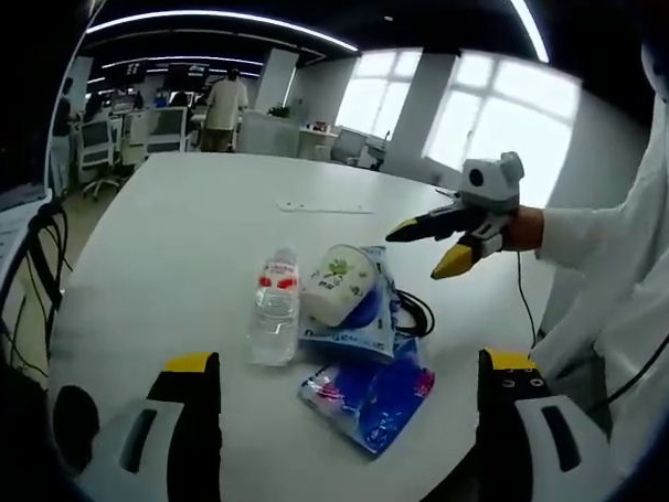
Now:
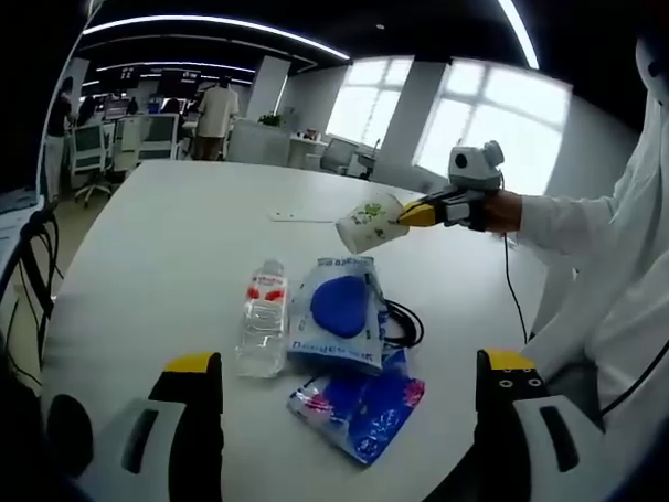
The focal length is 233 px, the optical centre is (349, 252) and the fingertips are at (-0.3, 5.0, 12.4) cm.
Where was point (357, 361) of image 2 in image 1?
[369, 350]
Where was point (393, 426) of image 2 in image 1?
[403, 416]
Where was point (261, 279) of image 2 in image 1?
[273, 267]
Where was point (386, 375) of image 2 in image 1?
[398, 365]
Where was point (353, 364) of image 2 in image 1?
[365, 353]
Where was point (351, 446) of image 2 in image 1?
[361, 435]
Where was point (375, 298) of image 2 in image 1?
[387, 287]
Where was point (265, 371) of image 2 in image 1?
[276, 359]
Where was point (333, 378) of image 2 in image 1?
[344, 367]
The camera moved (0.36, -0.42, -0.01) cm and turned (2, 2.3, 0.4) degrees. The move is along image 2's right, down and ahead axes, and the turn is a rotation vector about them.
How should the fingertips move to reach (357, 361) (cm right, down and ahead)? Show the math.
Same point in image 1: (369, 350)
Lens distortion: small
With the camera's turn undone = (369, 350) rotated by (-2, -2.3, -0.4) degrees = (361, 359)
Shift in x = 361 - 357 = 4 px, too small to triangulate
Depth ≈ 22.2 cm
Right of the camera ≈ 0.9 cm
Down from the camera ≈ 11.4 cm
Offset = (right, down, depth) - fingertips = (0.9, 11.4, 22.2) - (-0.3, 5.0, 12.4) = (1.2, 6.4, 9.8) cm
Between the fingers? no
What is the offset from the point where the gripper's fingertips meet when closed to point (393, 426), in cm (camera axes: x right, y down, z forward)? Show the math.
Same point in image 1: (403, 416)
Lens distortion: too large to triangulate
Depth ≈ 19.0 cm
Right of the camera ≈ 4.6 cm
Down from the camera ≈ 18.2 cm
Offset = (right, down, depth) - fingertips = (4.6, 18.2, 19.0) - (-0.3, 5.0, 12.4) = (4.9, 13.2, 6.6) cm
Between the fingers? no
